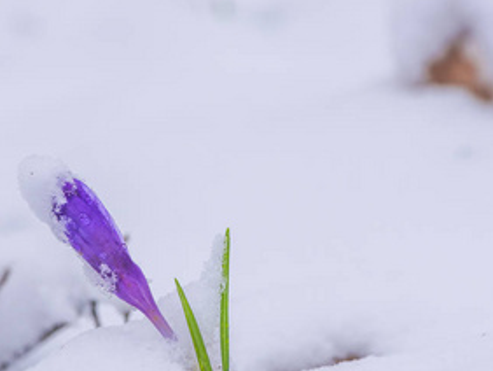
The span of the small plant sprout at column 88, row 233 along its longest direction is 5.2 centimeters.
